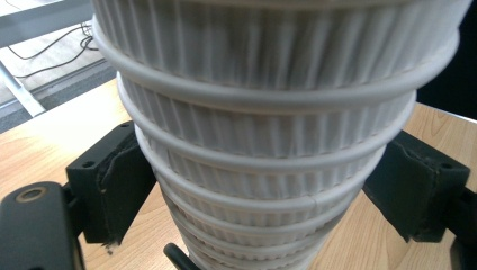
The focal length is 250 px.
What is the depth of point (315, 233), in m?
0.074
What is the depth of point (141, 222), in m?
0.264
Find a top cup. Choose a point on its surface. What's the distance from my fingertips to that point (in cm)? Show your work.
Where the fingertips would meet: at (259, 151), depth ≈ 11.4 cm
Top cup: at (257, 44), depth ≈ 3.4 cm
Ahead = object depth − fingertip depth = 3.4 − 11.4 = -8.0 cm
Right of the fingertips ≈ -0.7 cm
Down from the fingertips ≈ -2.0 cm
Total distance = √(ahead² + right² + down²) = √((-8.0)² + (-0.7)² + (-2.0)²) = 8.3 cm
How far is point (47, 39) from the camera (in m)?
1.859
